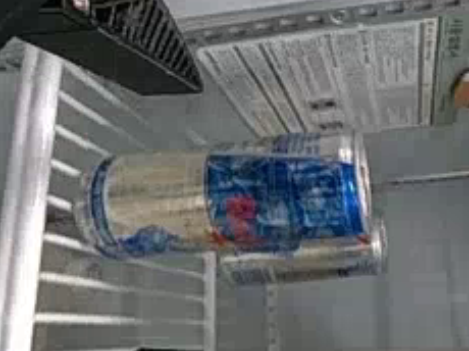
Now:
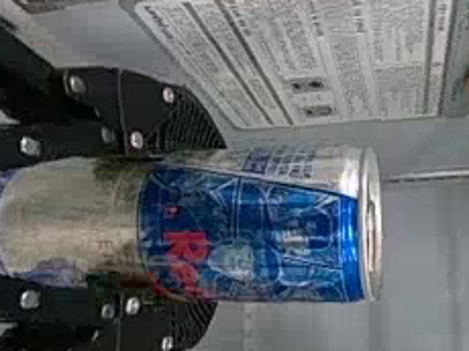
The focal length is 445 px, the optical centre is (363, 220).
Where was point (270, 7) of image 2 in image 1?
[299, 48]
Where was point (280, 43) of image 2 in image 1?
[304, 74]
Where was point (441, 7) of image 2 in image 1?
[428, 42]
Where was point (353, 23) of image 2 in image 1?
[361, 57]
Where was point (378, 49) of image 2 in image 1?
[381, 75]
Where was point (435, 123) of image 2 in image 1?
[428, 131]
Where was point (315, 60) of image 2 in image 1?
[330, 85]
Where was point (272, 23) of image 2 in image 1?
[299, 59]
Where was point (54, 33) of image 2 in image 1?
hidden
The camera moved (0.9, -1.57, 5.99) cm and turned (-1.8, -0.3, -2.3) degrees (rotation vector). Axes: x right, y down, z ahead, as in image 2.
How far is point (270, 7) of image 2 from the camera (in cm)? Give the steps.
In image 1: (299, 48)
Lens distortion: small
Without the rotation = (299, 48) rotated by (1.8, 0.3, 2.3) degrees = (308, 29)
Shift in x = 308 - 270 = 38 px
Pixels from centre = 308 - 363 = -55 px
Depth = (focal length * move right - pixels from centre * move ahead) / shift = (445 * 0.9 - (-55) * 5.99) / 38 = (400.5 - (-329.45)) / 38 = 729.95 / 38 = 19.2 cm
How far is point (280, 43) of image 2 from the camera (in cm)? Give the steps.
In image 1: (304, 74)
Lens distortion: small
Without the rotation = (304, 74) rotated by (1.8, 0.3, 2.3) degrees = (312, 56)
Shift in x = 312 - 280 = 32 px
Pixels from centre = 312 - 363 = -51 px
Depth = (focal length * move right - pixels from centre * move ahead) / shift = (445 * 0.9 - (-51) * 5.99) / 32 = (400.5 - (-305.49)) / 32 = 705.99 / 32 = 22.1 cm
